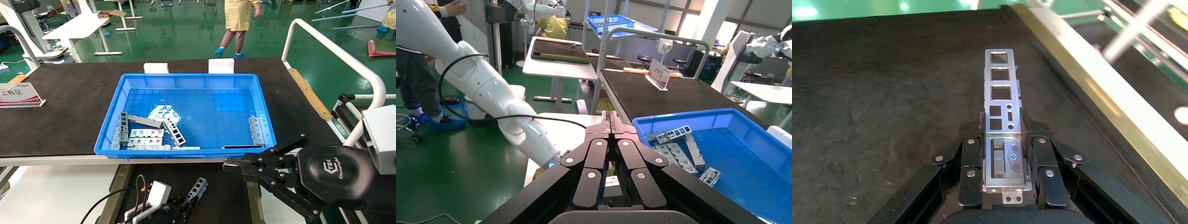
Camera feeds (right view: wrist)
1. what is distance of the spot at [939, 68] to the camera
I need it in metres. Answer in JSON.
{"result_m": 0.279}
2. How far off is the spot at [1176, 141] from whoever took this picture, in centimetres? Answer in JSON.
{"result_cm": 37.1}
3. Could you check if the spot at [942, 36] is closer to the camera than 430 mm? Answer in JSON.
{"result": true}
